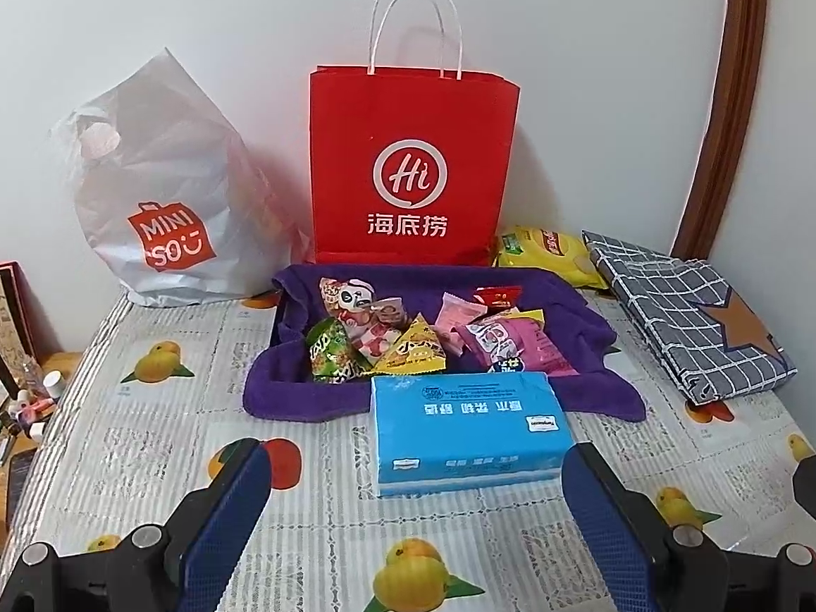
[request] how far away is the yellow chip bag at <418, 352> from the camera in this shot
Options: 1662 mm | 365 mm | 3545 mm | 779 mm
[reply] 365 mm
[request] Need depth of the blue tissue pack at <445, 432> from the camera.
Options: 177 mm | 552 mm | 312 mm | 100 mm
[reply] 312 mm
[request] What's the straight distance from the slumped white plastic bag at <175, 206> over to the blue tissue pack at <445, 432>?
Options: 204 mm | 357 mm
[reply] 357 mm
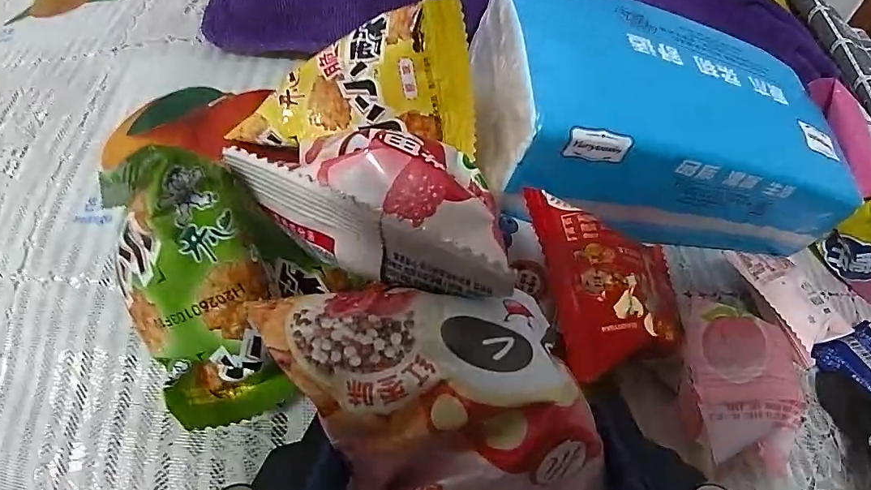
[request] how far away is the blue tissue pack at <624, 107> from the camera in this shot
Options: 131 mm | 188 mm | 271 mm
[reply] 131 mm
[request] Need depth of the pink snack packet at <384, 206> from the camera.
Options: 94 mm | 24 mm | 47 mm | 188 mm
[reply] 94 mm
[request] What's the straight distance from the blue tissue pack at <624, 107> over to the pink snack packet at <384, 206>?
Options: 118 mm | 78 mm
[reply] 78 mm
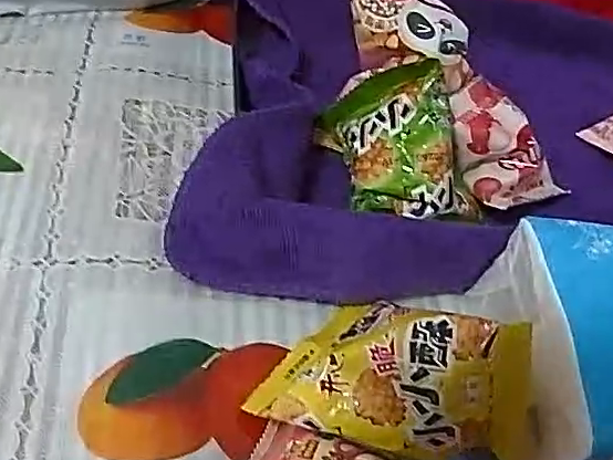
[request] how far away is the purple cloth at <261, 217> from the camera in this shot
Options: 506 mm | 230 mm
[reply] 230 mm
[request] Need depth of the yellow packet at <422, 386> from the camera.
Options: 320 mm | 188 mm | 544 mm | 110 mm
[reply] 188 mm
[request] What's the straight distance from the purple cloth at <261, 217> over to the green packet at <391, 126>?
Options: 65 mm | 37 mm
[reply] 65 mm
